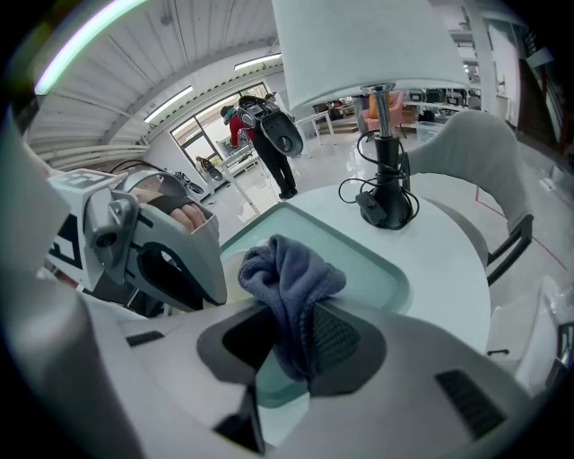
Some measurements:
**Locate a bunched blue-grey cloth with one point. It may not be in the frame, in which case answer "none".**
(290, 274)

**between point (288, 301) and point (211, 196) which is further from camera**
Point (211, 196).

